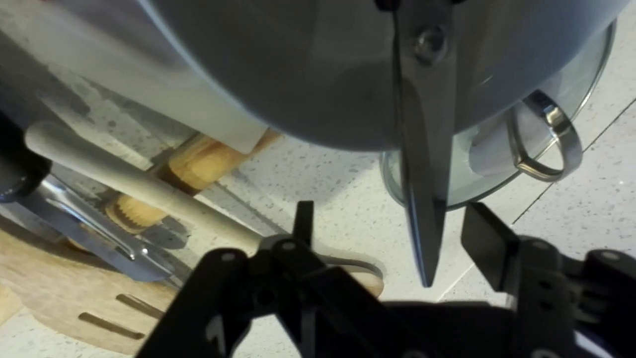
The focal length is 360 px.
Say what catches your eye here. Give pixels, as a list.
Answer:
- metal handle (551, 139)

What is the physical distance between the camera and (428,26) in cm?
10.9

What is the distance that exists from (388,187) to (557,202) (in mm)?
250

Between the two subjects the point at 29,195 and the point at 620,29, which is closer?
the point at 29,195

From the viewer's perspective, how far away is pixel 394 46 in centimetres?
11.2

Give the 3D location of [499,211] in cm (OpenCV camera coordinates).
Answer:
(17.4, 3.0, 35.7)

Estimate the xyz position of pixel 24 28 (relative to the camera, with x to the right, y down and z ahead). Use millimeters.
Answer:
(-97, -50, 119)

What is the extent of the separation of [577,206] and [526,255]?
373 mm

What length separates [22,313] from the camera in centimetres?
19.6

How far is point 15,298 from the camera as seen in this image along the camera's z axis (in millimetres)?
171

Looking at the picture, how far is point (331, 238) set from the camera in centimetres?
27.1

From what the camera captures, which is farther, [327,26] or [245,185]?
[245,185]

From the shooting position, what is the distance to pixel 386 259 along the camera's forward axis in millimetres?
325

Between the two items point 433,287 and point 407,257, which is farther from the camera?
point 433,287

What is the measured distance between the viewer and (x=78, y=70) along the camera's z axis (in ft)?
0.42

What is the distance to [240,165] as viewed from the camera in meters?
0.19

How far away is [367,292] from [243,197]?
0.13 m

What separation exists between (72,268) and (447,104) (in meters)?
0.17
